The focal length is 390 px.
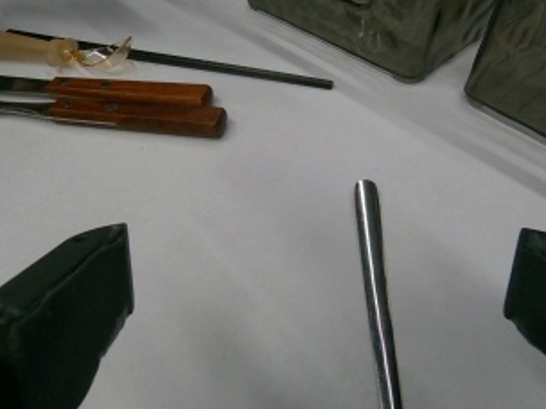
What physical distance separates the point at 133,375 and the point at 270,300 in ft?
0.169

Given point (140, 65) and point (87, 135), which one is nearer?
point (87, 135)

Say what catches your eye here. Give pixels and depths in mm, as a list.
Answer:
- slim metal utensil handle (374,280): 142 mm

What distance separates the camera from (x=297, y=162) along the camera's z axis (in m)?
0.182

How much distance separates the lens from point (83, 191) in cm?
18.3

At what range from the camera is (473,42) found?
0.755 ft

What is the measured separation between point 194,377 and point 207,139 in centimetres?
11.4

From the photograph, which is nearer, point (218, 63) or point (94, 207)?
point (94, 207)

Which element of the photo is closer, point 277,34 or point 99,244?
point 99,244

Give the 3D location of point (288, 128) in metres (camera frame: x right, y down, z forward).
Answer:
(0.008, -0.038, 0.197)

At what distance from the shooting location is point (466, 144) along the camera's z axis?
18.0 cm

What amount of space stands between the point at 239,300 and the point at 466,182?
0.353 feet

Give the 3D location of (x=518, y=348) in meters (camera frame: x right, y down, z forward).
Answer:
(0.078, 0.046, 0.123)

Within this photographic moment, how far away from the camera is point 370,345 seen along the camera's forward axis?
0.420 ft

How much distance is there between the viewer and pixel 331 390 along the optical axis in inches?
4.75

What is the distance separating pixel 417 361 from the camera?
0.405 feet

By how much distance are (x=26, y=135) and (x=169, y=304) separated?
0.139m

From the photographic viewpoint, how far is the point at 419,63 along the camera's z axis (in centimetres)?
20.6
